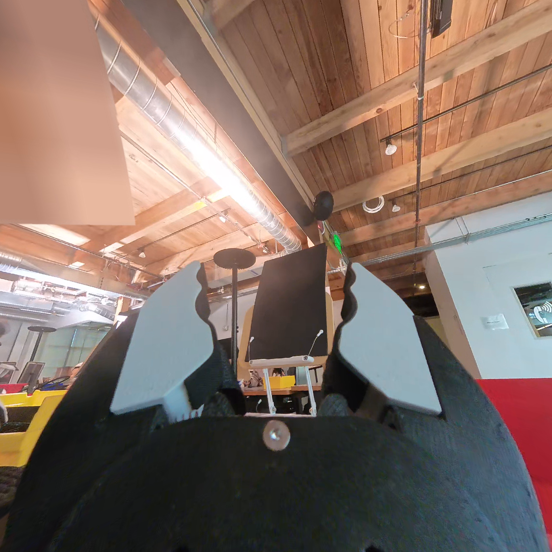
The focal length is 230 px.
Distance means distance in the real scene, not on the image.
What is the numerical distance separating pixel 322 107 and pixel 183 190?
2175 mm

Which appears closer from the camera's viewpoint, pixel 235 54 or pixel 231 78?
pixel 231 78

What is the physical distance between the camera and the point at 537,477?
0.846ft

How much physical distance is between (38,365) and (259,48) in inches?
148.80

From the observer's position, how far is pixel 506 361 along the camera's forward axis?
3478 mm

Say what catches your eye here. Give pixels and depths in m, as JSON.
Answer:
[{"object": "red bin", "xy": [513, 418], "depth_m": 0.286}, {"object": "white stand", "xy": [282, 362], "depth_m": 0.676}, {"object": "yellow bin", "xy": [17, 418], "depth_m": 0.488}]

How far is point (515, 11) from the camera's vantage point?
188.2 cm

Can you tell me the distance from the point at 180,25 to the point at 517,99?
3.416 m

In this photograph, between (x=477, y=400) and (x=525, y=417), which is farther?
(x=525, y=417)

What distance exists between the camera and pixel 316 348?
25.78 inches

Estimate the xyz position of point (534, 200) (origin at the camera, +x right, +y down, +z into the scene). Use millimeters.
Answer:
(4236, -1230, 3790)

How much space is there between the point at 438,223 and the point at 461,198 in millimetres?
693

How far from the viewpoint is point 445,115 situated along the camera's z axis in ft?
8.676

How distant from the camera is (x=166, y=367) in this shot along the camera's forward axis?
0.068 m

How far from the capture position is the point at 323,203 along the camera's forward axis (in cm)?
315.9

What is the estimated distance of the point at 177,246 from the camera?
191.25 inches

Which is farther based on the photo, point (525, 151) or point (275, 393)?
point (525, 151)

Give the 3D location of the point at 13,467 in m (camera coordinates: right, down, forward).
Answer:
(-0.363, 0.266, 0.321)
